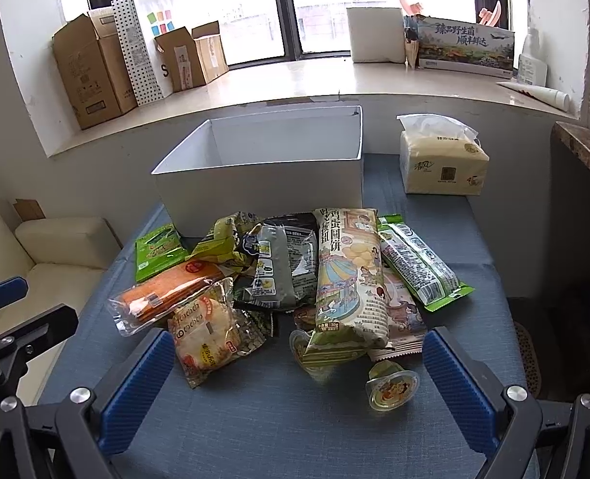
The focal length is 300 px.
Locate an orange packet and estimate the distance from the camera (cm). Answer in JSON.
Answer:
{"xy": [166, 291], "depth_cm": 31.8}

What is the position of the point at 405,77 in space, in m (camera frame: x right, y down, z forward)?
(0.250, -0.370, 0.575)

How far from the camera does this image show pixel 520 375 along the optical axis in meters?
0.212

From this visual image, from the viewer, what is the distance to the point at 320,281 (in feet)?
0.872

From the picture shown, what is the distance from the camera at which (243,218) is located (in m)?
0.361

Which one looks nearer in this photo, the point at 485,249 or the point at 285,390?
the point at 285,390

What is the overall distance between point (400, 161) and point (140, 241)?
0.464 metres

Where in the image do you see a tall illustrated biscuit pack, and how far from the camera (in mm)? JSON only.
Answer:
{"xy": [348, 283], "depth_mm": 254}

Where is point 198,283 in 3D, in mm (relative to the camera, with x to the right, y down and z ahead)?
(-114, 51, 335)

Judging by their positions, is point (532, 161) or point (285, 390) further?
point (532, 161)

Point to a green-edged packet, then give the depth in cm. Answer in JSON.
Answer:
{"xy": [420, 266], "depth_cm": 30.0}

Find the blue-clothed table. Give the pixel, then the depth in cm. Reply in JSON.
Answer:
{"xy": [253, 443], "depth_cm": 21.9}

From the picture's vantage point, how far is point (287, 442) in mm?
217

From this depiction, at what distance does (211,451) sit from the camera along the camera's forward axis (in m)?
0.214

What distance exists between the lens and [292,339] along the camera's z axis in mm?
274

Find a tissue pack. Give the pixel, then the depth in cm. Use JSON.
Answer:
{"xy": [442, 165], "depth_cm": 40.3}

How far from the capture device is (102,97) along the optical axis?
0.731 meters

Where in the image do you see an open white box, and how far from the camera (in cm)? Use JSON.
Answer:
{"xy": [263, 186], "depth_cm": 36.0}

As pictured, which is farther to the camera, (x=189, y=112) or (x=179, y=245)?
(x=189, y=112)

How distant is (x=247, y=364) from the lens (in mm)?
281

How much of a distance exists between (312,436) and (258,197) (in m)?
0.279

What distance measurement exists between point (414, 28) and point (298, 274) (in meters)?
0.758

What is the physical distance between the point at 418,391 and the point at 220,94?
71.9 centimetres
